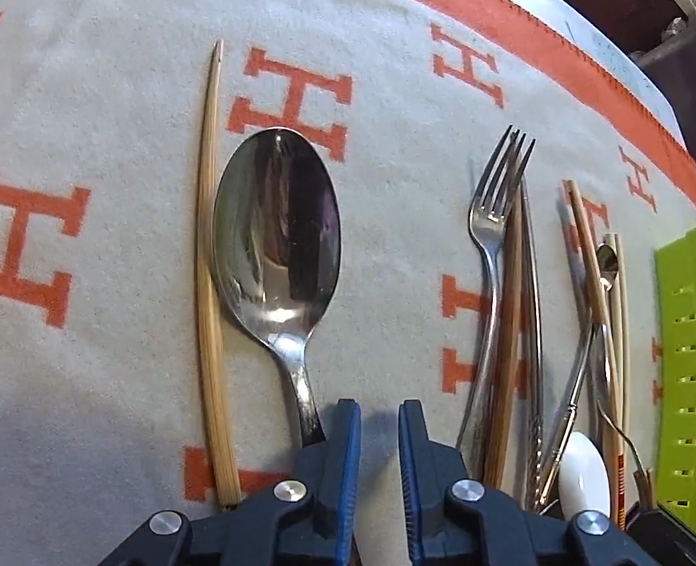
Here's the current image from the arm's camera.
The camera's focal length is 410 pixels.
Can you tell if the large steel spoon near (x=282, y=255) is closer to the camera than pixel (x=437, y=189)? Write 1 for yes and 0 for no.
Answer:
1
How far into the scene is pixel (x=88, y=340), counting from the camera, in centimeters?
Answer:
10.1 cm, roughly.
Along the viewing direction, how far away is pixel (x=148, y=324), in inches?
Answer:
About 4.3 in.
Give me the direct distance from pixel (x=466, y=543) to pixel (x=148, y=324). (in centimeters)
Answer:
It comes to 9.9 cm.
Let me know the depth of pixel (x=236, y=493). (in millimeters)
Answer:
103 mm, roughly.
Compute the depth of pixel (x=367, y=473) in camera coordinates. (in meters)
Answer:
0.123 m or so.
